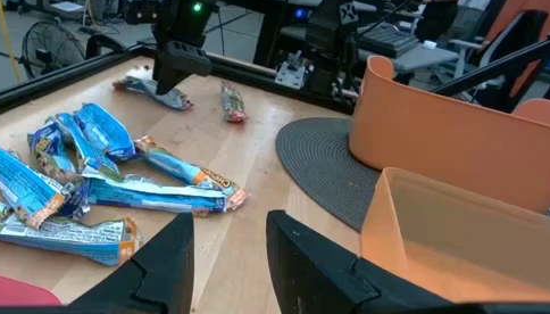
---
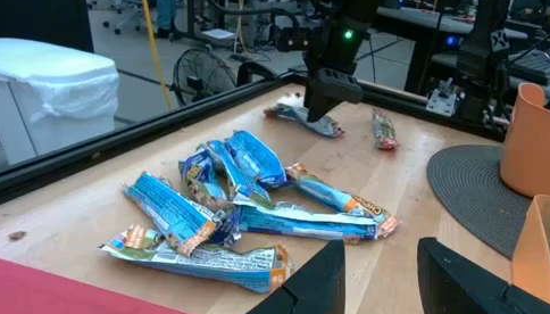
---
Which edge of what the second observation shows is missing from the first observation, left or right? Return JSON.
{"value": "left"}

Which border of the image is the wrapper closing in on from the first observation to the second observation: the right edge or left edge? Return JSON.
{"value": "right edge"}

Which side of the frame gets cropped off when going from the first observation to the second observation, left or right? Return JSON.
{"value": "right"}

